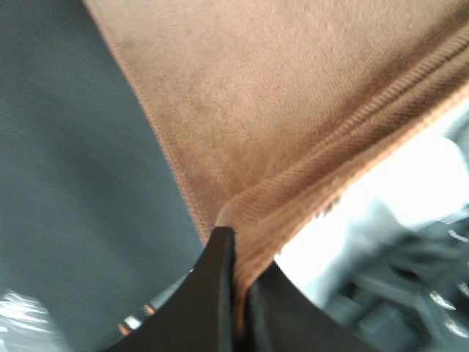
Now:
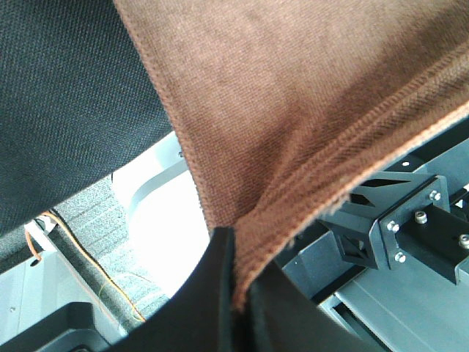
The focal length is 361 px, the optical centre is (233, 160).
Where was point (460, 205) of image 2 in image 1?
out of view
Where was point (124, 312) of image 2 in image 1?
out of view
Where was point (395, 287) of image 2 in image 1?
out of view
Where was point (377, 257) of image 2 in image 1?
[431, 330]
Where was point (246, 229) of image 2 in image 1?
moved
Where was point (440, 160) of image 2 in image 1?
out of view
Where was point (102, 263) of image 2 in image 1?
hidden
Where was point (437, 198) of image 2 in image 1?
out of view
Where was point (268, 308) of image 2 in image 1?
on the gripper
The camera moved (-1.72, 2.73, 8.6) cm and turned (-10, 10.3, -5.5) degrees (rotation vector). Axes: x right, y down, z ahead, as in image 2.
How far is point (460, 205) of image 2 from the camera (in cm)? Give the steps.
Same point in image 1: out of view, so can't triangulate
Depth by eye ≈ 44.1 cm
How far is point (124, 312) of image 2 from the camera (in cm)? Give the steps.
Same point in image 1: out of view, so can't triangulate
Depth by eye ≈ 120.8 cm
